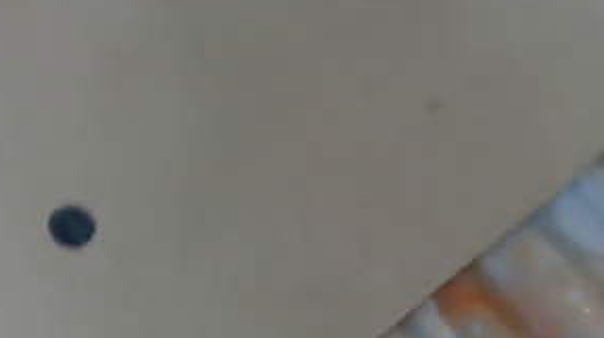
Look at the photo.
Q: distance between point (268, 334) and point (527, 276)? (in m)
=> approx 0.125 metres
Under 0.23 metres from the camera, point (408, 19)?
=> no
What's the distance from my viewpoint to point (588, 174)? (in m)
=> 0.418 metres, roughly.
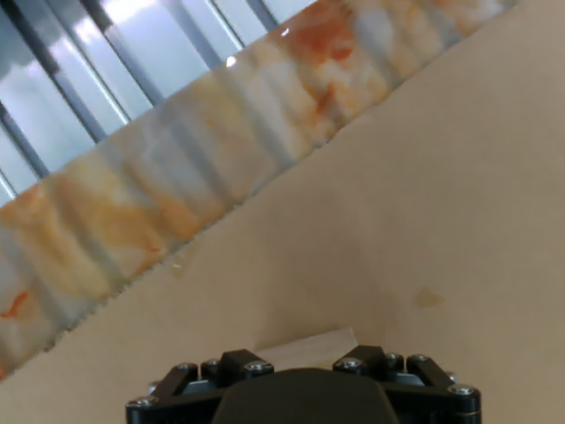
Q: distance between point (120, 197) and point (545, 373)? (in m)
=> approx 0.261 metres
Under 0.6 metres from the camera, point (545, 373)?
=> yes
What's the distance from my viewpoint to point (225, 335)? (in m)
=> 0.302 metres, roughly.
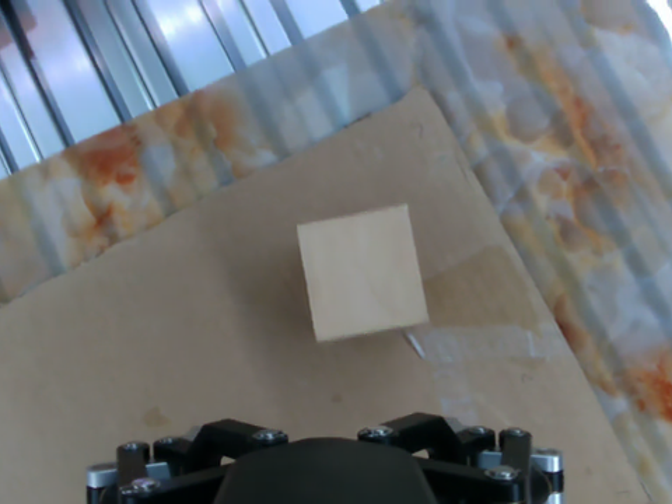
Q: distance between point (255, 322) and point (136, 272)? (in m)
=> approx 0.081 metres
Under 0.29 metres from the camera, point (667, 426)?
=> no
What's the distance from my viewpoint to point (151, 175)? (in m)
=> 0.401 metres, roughly.
